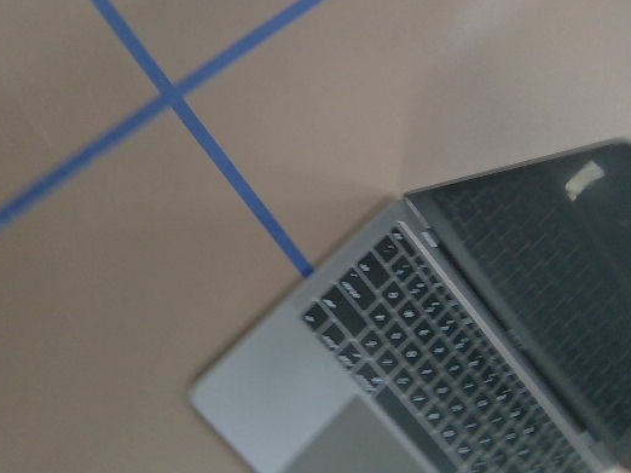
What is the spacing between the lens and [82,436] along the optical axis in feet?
1.167

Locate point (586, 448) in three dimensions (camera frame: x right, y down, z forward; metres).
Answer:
(0.220, 0.171, 0.450)

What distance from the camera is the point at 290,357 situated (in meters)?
0.391

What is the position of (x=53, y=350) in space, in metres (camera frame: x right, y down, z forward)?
(-0.167, 0.073, 0.355)

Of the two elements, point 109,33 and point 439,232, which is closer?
point 109,33

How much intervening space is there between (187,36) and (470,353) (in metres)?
0.310

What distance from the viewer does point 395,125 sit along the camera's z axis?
43.2 centimetres

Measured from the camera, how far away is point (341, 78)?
16.64 inches

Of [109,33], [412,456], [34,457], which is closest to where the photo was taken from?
[34,457]

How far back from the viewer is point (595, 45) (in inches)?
19.25

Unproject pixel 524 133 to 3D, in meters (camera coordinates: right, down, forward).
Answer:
(0.170, -0.084, 0.463)

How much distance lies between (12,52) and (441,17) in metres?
0.312

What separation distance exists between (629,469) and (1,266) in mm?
502

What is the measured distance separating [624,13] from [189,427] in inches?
19.66

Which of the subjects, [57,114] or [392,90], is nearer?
[57,114]

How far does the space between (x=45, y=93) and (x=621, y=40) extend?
470 millimetres

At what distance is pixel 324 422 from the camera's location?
0.393 m

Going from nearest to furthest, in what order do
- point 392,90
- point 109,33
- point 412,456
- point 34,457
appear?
1. point 34,457
2. point 109,33
3. point 412,456
4. point 392,90

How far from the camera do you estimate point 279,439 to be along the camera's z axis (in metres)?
0.385

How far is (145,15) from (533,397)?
40.3 centimetres

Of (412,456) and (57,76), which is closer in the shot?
(57,76)

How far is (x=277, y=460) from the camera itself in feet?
1.263

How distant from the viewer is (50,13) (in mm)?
370
